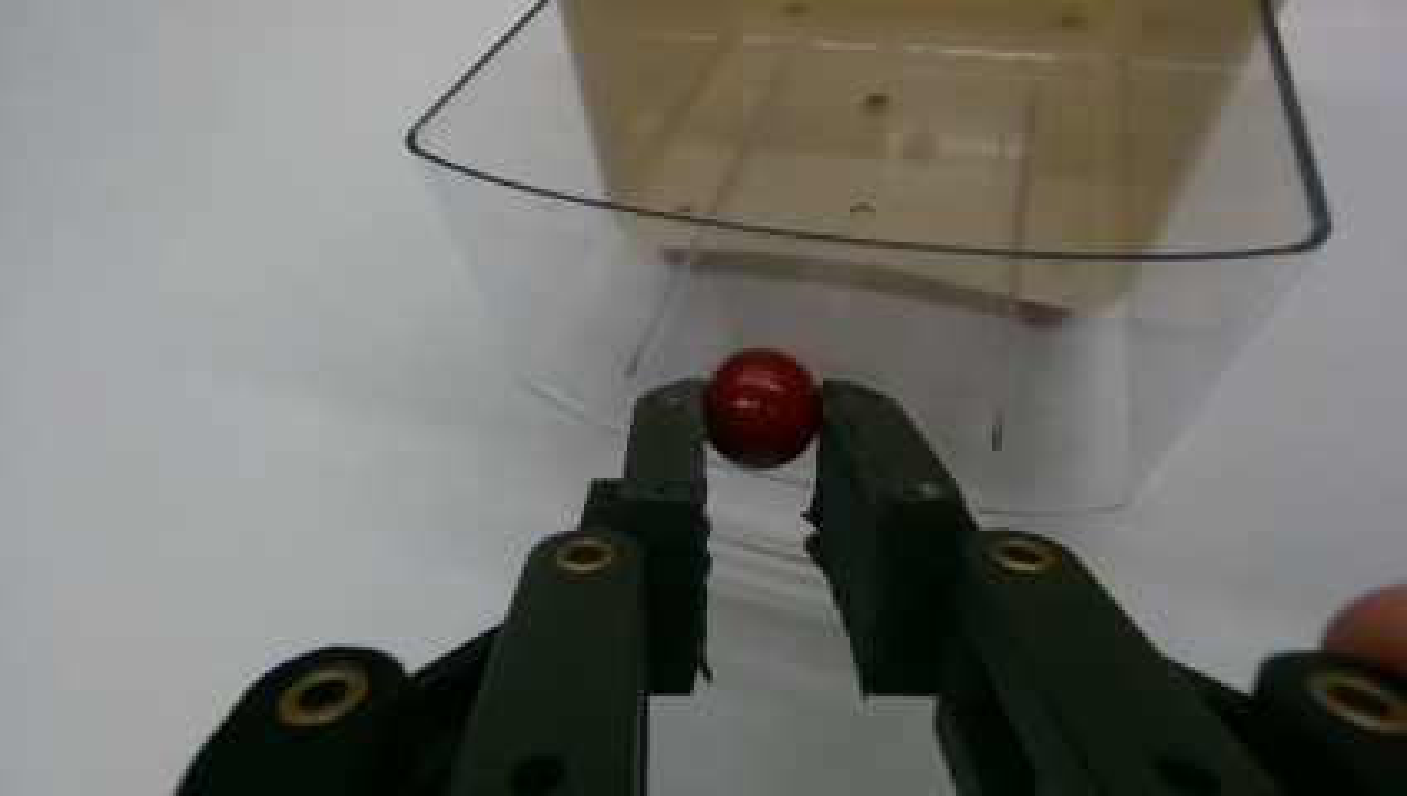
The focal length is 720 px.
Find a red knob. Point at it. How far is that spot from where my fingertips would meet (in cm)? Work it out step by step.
Where the fingertips would meet: at (759, 439), depth: about 11.2 cm
Red knob: at (761, 402), depth: about 9.6 cm
Ahead = object depth - fingertip depth = 9.6 - 11.2 = -1.6 cm
Right of the fingertips: about -0.1 cm
Down from the fingertips: about -0.6 cm
Straight-line distance = sqrt(ahead^2 + right^2 + down^2) = sqrt((-1.6)^2 + (-0.1)^2 + (-0.6)^2) = 1.7 cm
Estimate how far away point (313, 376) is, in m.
0.199
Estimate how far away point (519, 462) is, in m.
0.173
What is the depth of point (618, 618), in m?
0.061
